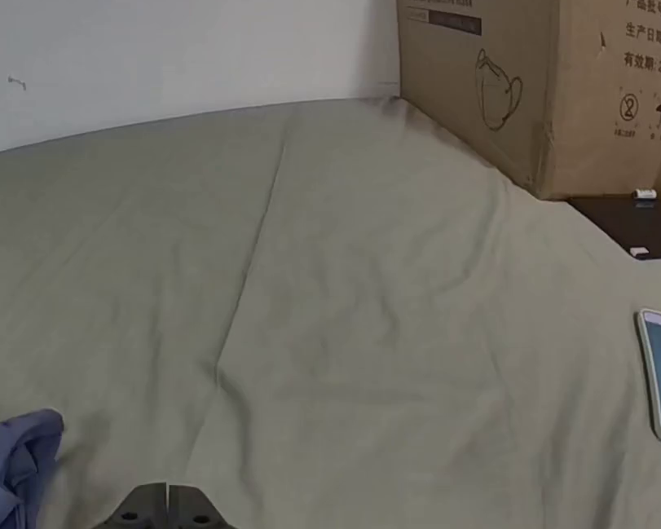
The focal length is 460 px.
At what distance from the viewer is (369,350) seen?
37.1 cm

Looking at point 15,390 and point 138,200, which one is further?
point 138,200

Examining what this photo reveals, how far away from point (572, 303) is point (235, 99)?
888 millimetres

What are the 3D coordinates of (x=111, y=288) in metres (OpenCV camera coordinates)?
(-0.219, 0.023, 0.429)

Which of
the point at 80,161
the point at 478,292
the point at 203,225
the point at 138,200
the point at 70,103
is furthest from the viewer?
the point at 70,103

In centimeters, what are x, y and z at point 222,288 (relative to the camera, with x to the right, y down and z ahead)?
(-10.2, 2.2, 43.4)

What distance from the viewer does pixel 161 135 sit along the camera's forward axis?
0.880 m

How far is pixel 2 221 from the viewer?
577 mm

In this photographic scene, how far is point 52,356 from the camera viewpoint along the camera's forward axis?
1.119 feet

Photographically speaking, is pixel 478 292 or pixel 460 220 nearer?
pixel 478 292

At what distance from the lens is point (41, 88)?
0.912 meters

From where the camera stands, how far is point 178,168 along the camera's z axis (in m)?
0.710

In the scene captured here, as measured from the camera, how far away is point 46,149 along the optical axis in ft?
2.895

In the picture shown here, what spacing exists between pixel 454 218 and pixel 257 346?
31.4 cm

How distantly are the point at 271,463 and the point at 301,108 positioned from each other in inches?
34.80

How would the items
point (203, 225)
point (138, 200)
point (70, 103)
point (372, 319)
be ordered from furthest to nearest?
point (70, 103) → point (138, 200) → point (203, 225) → point (372, 319)

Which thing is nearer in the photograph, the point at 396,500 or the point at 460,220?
the point at 396,500

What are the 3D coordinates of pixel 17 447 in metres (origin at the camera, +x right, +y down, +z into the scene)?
(-0.199, 0.124, 0.238)

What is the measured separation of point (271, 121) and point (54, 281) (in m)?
0.606

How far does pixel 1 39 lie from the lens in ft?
2.690

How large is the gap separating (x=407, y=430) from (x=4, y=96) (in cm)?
114.3

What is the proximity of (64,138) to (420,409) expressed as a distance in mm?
1012

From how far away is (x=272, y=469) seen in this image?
27.4cm
